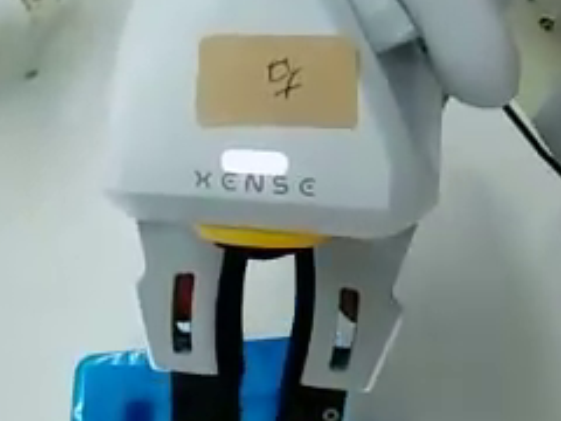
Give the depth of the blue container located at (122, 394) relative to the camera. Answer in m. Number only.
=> 0.247
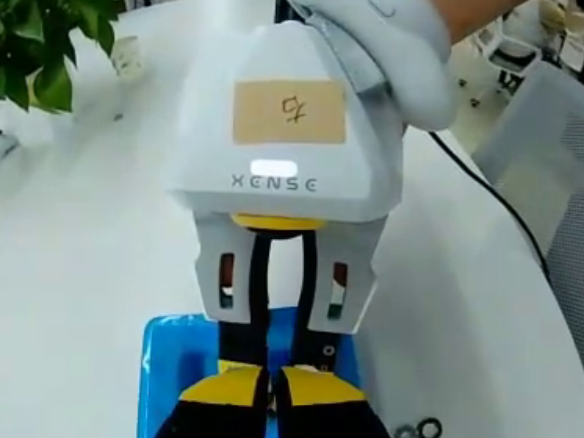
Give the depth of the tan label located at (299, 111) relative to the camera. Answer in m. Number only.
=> 0.074
